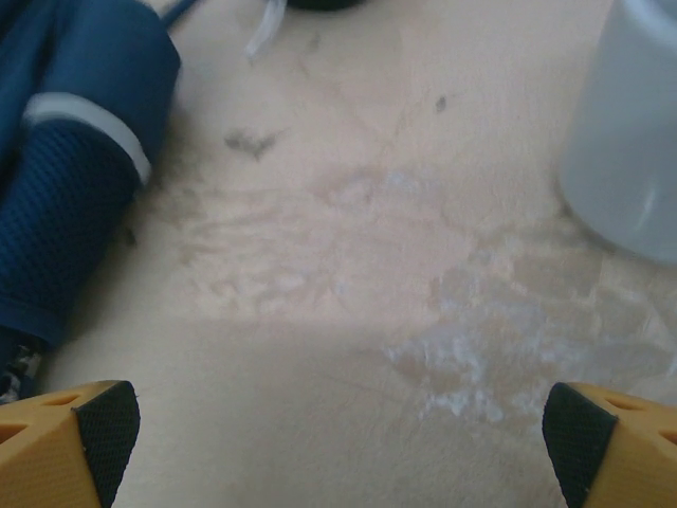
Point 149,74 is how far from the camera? 7.5 in.
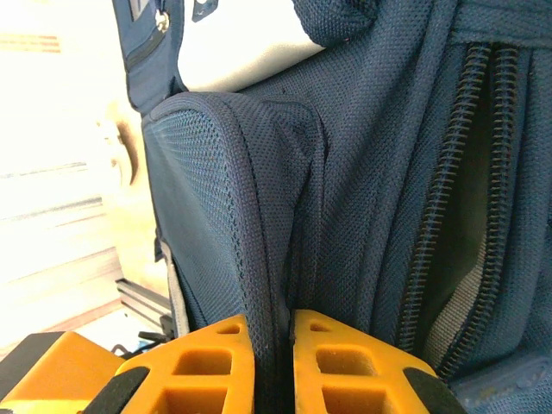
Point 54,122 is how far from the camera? 24.6 in.
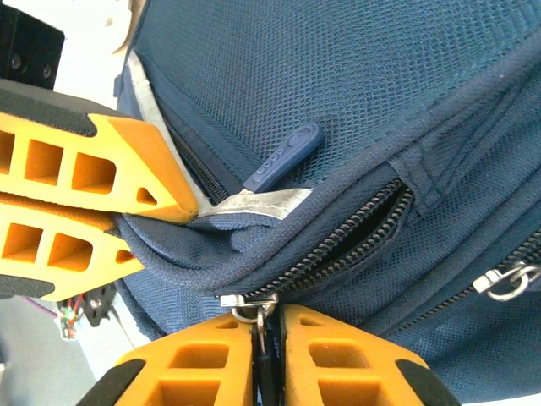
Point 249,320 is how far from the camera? 3.1 in.
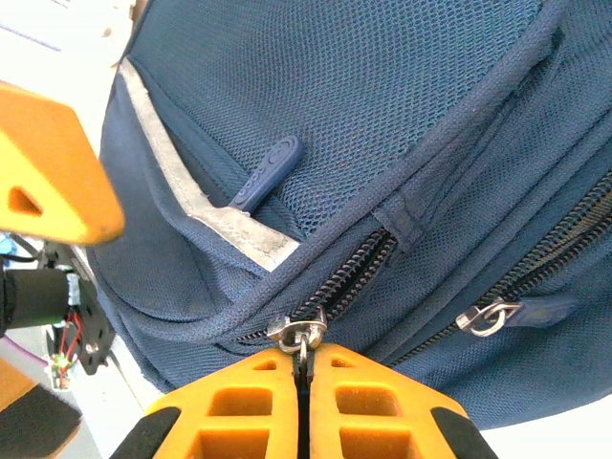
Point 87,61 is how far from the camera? 15.7 in.
